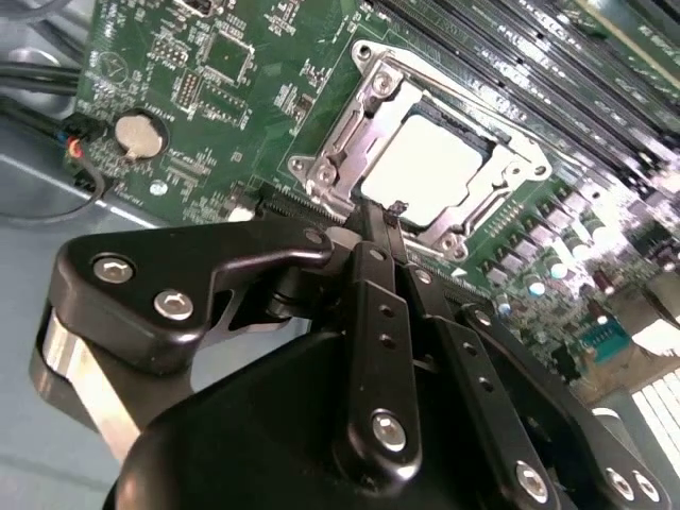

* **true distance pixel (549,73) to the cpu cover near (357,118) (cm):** 8
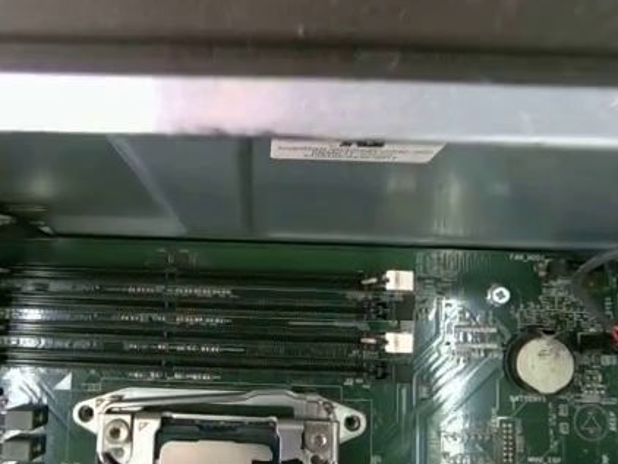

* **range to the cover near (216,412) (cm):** 20
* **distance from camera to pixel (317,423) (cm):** 20
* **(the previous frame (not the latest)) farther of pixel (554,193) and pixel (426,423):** pixel (554,193)
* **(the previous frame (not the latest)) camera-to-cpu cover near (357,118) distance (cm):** 17
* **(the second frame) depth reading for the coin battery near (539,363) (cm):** 21
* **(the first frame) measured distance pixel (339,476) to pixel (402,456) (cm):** 1
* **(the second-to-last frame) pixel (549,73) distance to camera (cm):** 16
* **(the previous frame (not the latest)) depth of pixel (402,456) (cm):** 6
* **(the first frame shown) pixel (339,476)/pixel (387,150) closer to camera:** pixel (339,476)
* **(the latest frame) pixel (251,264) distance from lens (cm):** 21
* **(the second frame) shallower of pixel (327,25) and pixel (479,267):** pixel (327,25)
